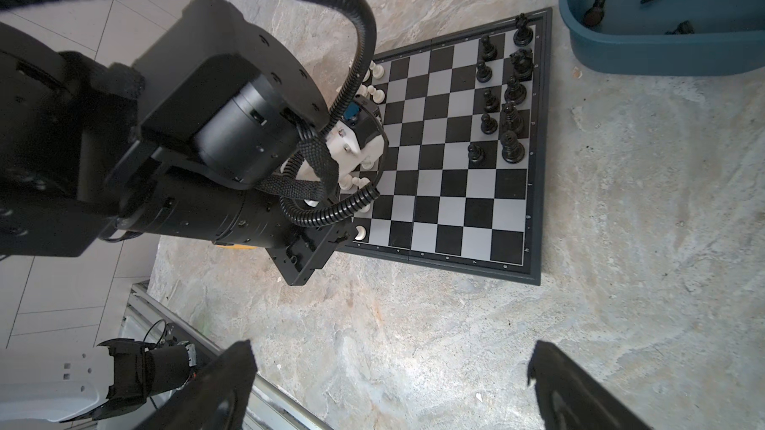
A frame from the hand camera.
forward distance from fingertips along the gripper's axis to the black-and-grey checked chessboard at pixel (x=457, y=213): 18.9 cm
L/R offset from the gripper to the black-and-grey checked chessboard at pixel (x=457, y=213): right: 7.1 cm
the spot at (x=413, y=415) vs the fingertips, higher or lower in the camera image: lower
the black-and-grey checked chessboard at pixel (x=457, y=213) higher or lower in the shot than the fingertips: higher
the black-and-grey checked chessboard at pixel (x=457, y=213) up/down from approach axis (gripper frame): down: 5.7 cm
